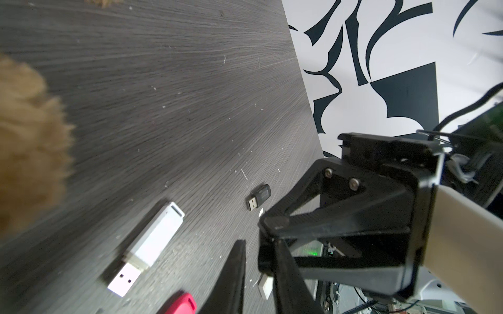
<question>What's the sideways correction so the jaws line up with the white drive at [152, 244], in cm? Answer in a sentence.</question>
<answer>The arm's lateral step to align the jaws with the white drive at [152, 244] is 6.8 centimetres left.</answer>
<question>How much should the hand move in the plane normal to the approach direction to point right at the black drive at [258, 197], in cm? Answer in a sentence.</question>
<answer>The in-plane displacement from the gripper axis to the black drive at [258, 197] amounts to 0.3 centimetres right and 6.6 centimetres down.</answer>
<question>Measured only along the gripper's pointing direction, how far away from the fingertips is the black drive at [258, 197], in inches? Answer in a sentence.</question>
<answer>Counting only the direction the gripper points, the black drive at [258, 197] is ahead of the jaw tips by 4.6 inches.</answer>
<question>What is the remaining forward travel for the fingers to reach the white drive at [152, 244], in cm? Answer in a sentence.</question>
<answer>Looking down the gripper's axis, the fingertips are behind the white drive at [152, 244] by 1.5 centimetres.</answer>
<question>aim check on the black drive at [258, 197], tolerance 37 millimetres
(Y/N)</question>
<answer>N</answer>
